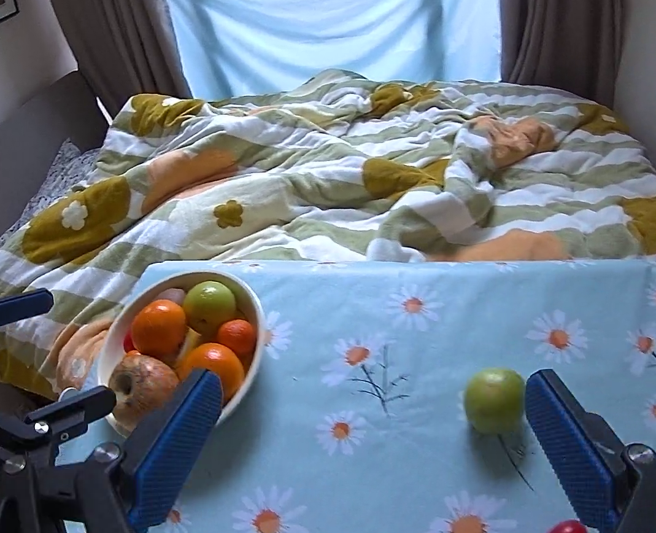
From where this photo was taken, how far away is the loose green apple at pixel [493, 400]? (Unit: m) 0.246
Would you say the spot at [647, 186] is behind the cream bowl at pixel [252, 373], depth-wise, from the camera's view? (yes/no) Yes.
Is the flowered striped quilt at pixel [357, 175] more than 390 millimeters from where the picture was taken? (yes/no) Yes.
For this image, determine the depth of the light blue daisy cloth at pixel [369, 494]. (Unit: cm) 25.8
